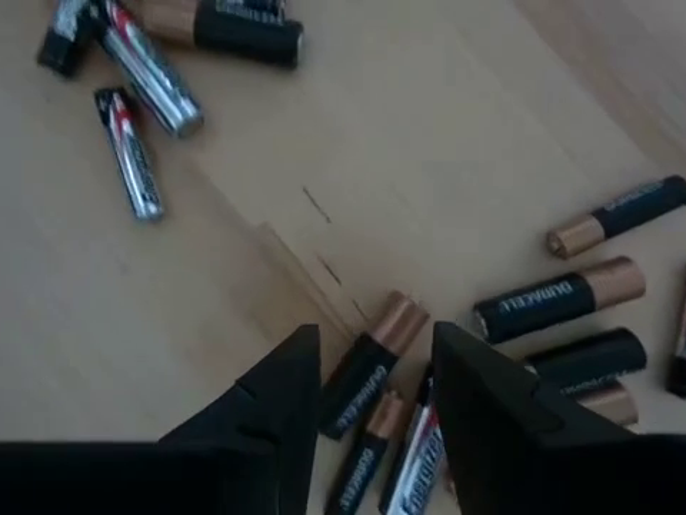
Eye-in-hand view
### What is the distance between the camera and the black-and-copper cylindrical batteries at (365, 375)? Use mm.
142 mm

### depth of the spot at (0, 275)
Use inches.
5.9 in

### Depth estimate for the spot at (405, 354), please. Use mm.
151 mm

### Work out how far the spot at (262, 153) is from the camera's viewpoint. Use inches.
6.0 in

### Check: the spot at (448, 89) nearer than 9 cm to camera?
Nope

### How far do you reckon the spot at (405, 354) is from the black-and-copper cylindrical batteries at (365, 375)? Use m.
0.017 m

